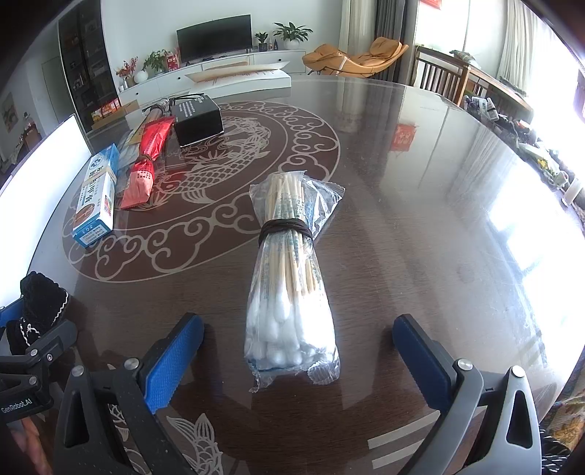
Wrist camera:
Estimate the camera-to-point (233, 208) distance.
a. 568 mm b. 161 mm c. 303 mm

b. 161 mm

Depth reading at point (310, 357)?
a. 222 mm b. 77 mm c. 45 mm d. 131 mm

b. 77 mm

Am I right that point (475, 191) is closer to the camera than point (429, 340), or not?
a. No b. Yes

a. No

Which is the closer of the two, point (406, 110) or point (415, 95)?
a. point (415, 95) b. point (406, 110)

b. point (406, 110)

